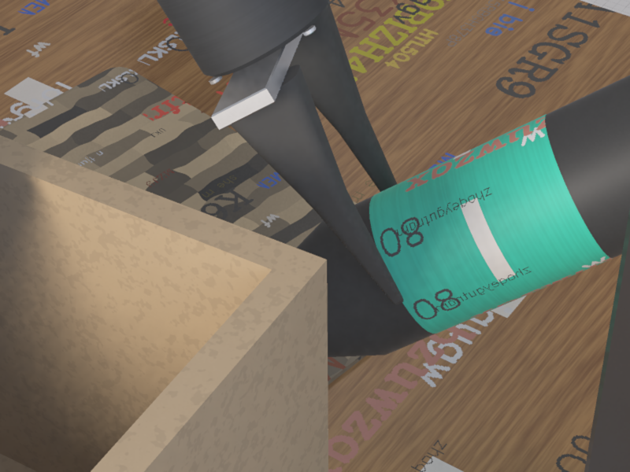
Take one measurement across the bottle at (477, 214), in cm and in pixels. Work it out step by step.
Actual size ≈ 5.9 cm
Edge pixels: (451, 159), (517, 298)
Size in the image = √((517 - 451)² + (298 - 159)²) = 154 px
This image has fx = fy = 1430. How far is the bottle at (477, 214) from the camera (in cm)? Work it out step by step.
Depth = focal length · actual size / size in the image = 1430 · 5.9 / 154 = 54.8 cm
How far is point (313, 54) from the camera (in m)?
0.56
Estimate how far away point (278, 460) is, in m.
0.46
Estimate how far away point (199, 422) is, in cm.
39.6
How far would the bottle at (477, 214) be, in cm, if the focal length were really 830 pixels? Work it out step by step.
Depth = focal length · actual size / size in the image = 830 · 5.9 / 154 = 31.8 cm
